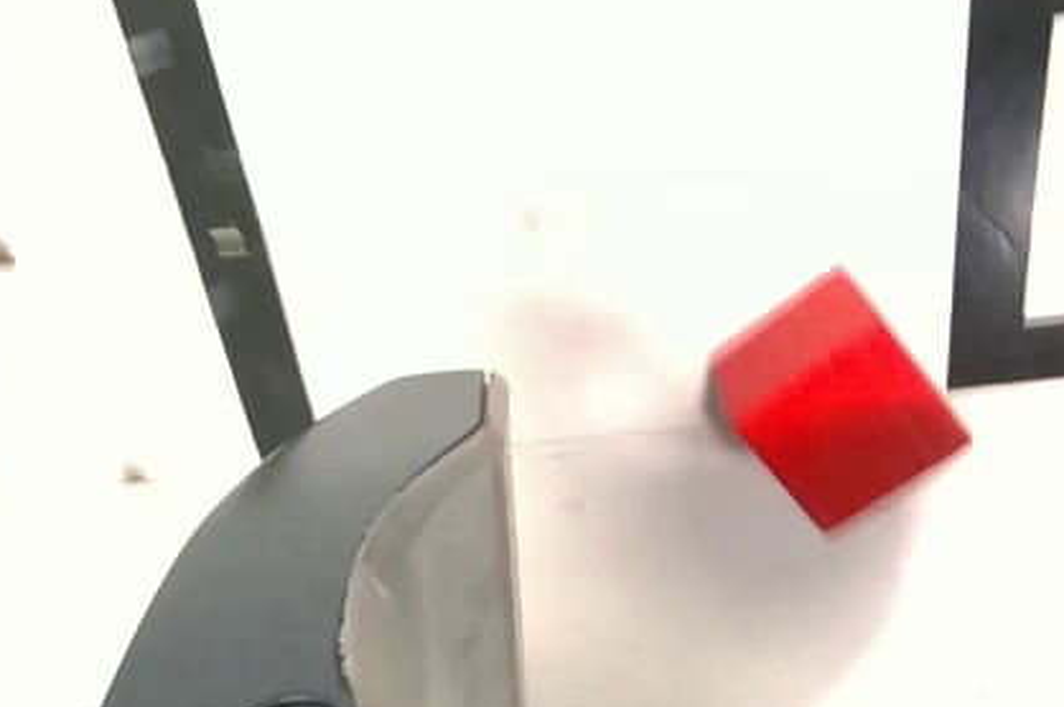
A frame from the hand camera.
The width of the red cube is 4.0 centimetres.
As far as I can tell, the red cube is 22.4 centimetres from the camera.
